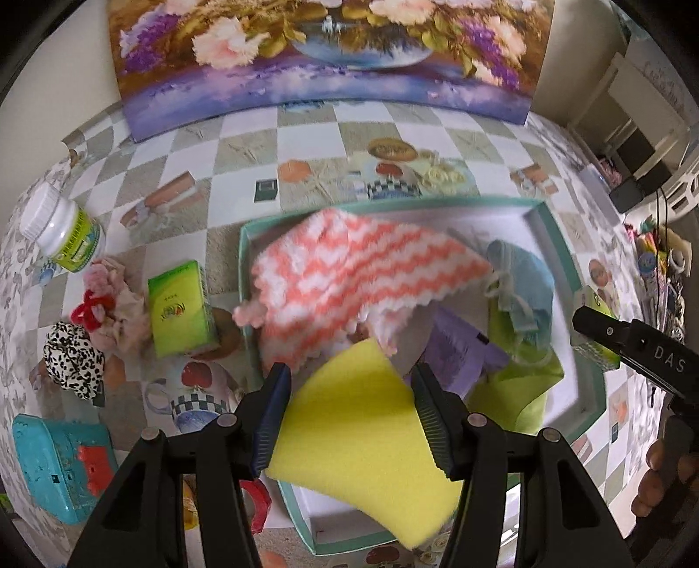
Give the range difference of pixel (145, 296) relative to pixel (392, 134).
-8.2 centimetres
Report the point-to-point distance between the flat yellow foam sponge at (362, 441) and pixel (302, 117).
31.0 centimetres
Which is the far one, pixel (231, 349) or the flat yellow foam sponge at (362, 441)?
pixel (231, 349)
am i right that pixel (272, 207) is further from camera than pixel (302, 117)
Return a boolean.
false
